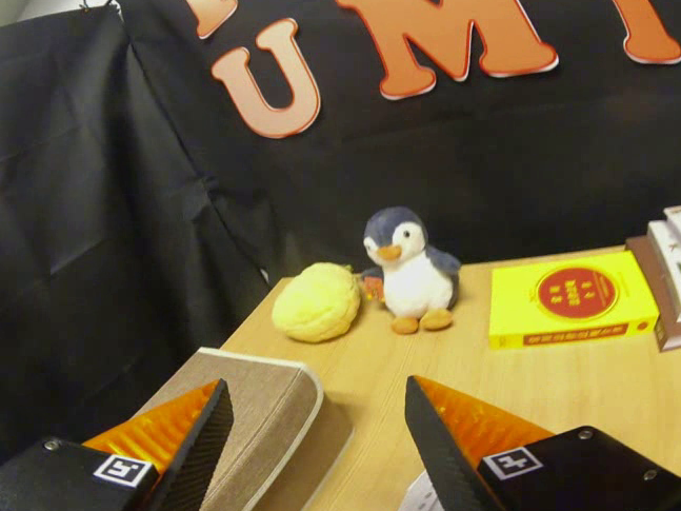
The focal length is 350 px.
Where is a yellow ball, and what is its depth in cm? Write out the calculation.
Pixel: (316, 301)
Opposite edges: (275, 302), (361, 302)
Apparent span = 361 - 275 = 86 px
Real span: about 15.4 cm
Distance = focal length * real span / apparent span = 350 * 15.4 / 86 = 62.7 cm
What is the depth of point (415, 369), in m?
0.475
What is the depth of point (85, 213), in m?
0.834
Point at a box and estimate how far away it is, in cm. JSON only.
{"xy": [249, 434], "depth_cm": 27.6}
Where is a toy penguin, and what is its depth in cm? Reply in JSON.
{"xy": [409, 270], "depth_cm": 53.5}
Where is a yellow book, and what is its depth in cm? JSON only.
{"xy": [569, 298], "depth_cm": 40.9}
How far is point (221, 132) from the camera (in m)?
0.929
